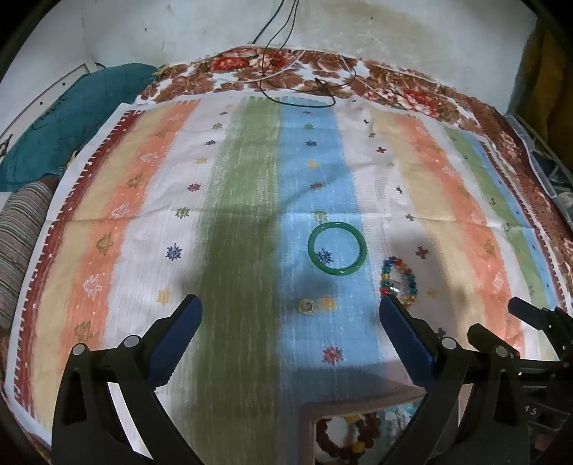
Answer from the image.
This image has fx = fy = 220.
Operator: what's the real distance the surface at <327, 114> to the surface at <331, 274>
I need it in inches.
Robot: It's about 15.1 in.
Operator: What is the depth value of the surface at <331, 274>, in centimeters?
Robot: The camera is 25.1 cm from the surface at <331, 274>.
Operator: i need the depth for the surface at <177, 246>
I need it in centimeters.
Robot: Maybe 25.2 cm.
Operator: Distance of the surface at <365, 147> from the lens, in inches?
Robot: 15.4 in.
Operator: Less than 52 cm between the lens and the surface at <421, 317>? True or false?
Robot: true
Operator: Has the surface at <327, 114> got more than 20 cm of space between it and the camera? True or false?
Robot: true
